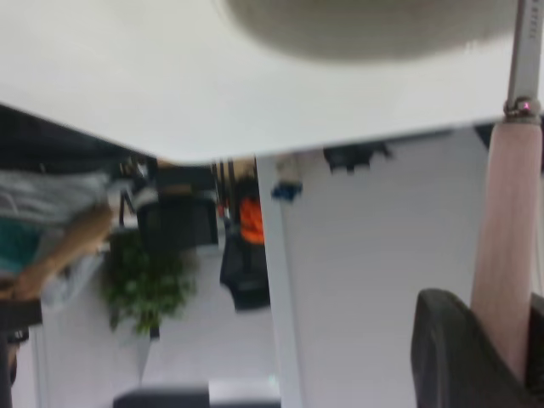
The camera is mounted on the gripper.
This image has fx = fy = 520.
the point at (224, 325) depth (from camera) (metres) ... 3.83
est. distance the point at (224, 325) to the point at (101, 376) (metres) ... 0.90
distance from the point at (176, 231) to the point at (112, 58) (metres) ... 2.03
